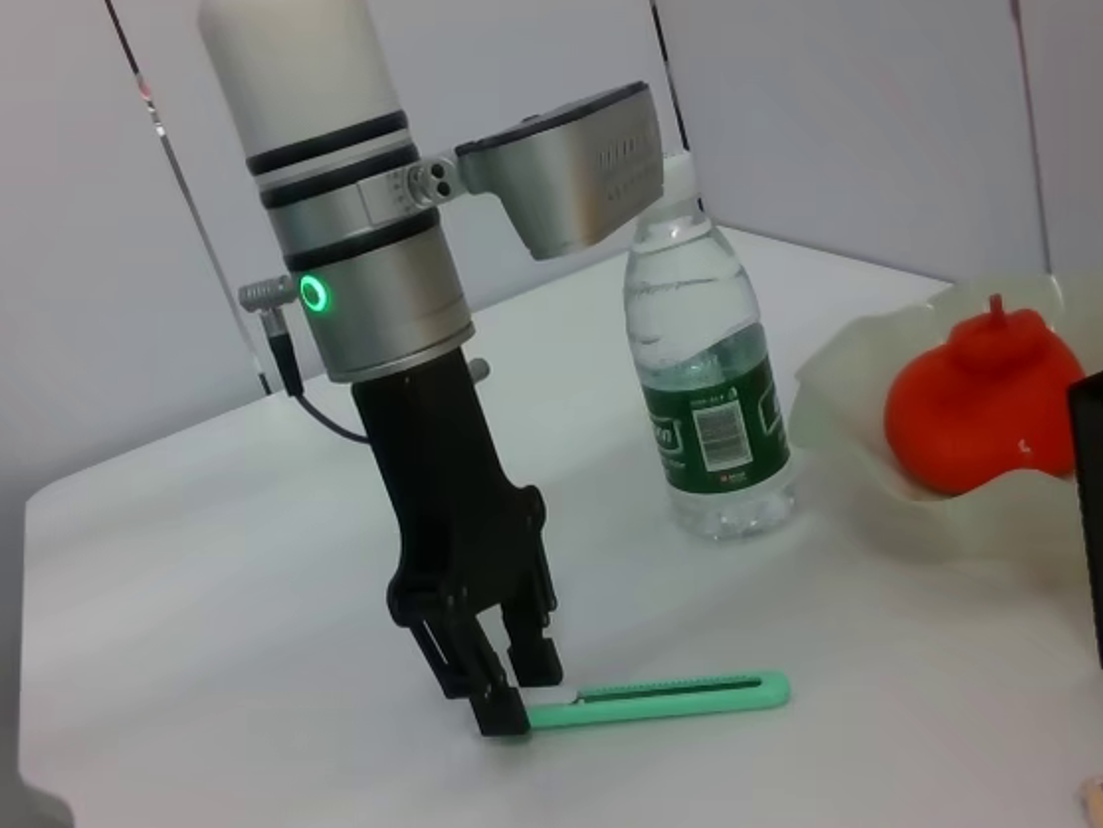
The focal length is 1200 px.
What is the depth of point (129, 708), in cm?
58.5
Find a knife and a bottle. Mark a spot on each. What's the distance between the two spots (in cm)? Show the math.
Knife: at (658, 700), depth ≈ 46.0 cm
Bottle: at (707, 387), depth ≈ 52.6 cm
Gap in the image plane ≈ 12.5 cm
Depth gap = 52.6 - 46.0 = 6.6 cm
Distance = √(gap in the image plane² + depth gap²) = √(12.5² + 6.6²) = 14.1 cm
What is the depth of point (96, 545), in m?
0.781
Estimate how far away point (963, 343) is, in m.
0.525
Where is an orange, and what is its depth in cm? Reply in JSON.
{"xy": [979, 401], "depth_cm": 52.3}
